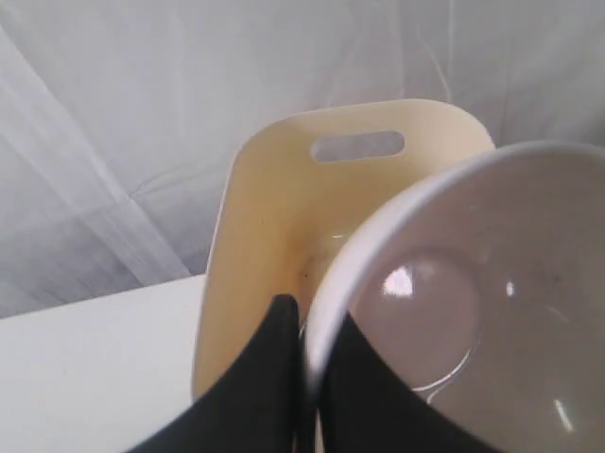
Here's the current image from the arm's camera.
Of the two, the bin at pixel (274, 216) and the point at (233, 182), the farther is the bin at pixel (274, 216).
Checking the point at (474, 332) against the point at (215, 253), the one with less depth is the point at (474, 332).
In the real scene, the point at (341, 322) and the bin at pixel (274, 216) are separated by 275mm, point to point.
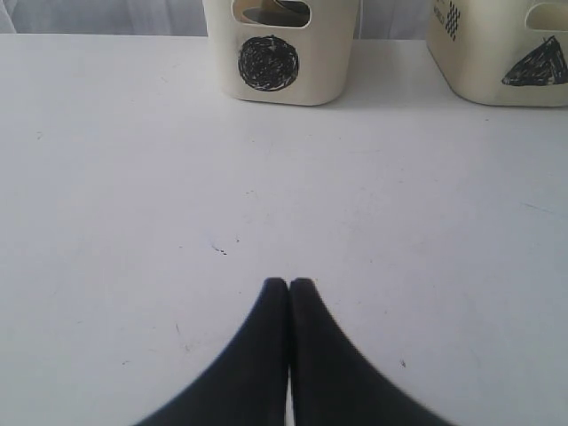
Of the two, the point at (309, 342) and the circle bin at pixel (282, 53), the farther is the circle bin at pixel (282, 53).
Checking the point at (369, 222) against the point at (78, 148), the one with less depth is the point at (369, 222).
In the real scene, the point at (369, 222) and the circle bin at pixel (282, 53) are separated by 207mm, point to point.
